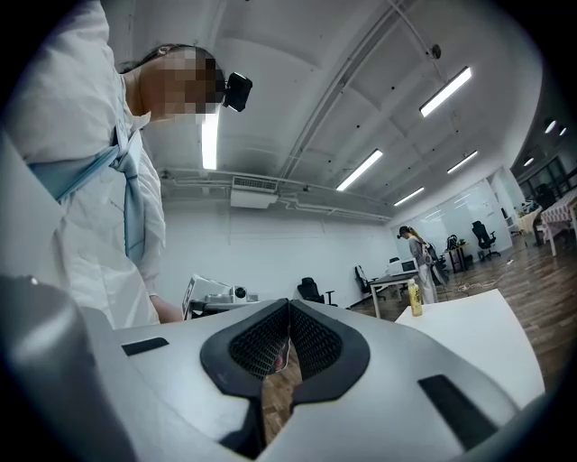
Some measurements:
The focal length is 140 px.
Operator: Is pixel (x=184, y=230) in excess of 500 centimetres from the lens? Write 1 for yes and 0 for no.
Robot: 0
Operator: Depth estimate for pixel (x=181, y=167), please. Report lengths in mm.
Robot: approx. 2196 millimetres
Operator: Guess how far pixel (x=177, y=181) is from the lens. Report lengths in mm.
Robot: approx. 2201 millimetres
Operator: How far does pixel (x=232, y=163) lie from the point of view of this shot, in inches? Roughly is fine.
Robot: approx. 96 inches
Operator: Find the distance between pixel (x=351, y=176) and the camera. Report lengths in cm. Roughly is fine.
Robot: approx. 242 centimetres
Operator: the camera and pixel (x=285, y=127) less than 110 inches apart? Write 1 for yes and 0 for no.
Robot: 1
